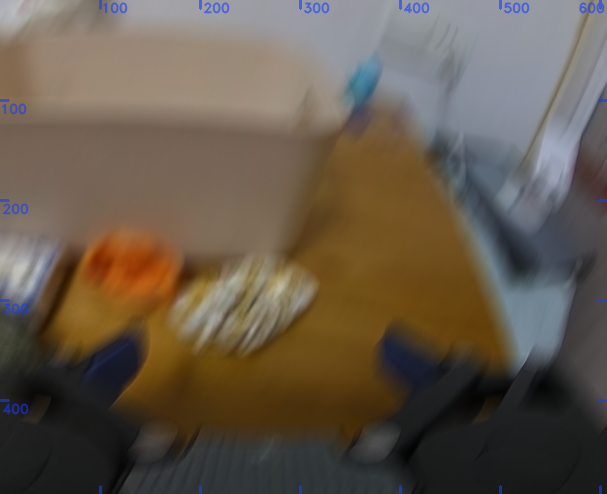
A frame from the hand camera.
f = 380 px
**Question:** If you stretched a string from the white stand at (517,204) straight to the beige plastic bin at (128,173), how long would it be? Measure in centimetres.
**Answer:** 59.2 centimeters

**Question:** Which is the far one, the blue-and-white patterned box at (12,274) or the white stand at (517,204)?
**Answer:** The white stand

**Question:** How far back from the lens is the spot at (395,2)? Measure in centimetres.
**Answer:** 53.9 centimeters

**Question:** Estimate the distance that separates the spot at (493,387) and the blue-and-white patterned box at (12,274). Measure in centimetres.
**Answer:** 24.7 centimeters

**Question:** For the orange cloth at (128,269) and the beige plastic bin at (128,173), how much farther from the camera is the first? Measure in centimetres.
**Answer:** 3.2 centimeters

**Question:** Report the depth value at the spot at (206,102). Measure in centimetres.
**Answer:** 35.0 centimeters

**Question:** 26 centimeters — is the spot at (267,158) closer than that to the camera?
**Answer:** Yes

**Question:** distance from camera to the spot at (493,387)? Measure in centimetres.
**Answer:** 8.2 centimeters

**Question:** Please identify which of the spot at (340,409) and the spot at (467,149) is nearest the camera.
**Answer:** The spot at (340,409)

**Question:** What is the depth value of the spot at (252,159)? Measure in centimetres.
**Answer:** 18.9 centimeters

